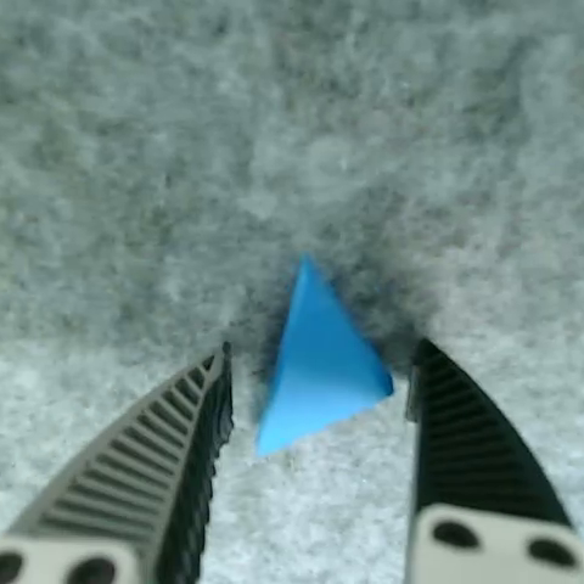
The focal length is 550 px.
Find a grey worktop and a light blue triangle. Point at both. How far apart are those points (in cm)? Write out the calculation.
Grey worktop: pixel (49, 146), depth ≈ 10.4 cm
Light blue triangle: pixel (314, 335), depth ≈ 11.0 cm
Difference across the image ≈ 6.2 cm
Depth difference = 11.0 - 10.4 = 0.6 cm
Total distance = √(difference across the image² + depth difference²) = √(6.2² + 0.6²) = 6.2 cm
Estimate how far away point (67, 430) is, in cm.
13.5
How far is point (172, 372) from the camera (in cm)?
12.6
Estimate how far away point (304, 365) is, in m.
0.112
